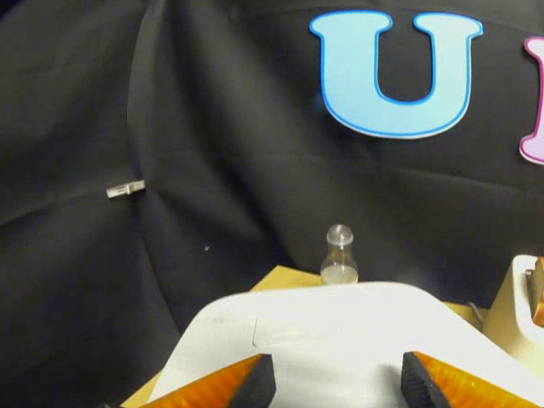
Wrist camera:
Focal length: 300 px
Prompt: In the actual world, the spot at pixel (237, 404) is how far from the spot at pixel (501, 229)?
Response: About 22.2 inches apart.

Prompt: Depth to the spot at pixel (237, 404), please.
Response: The camera is 3.6 inches from the spot at pixel (237, 404).

Prompt: camera to the spot at pixel (448, 130) distance pls
Response: Somewhere near 16.9 inches.

Prompt: Can you tell how far the spot at pixel (501, 229) is from the camera?
Response: I'd say 16.8 inches.

Prompt: I'm checking: the spot at pixel (314, 202) further than 40 inches from the camera?
Response: no

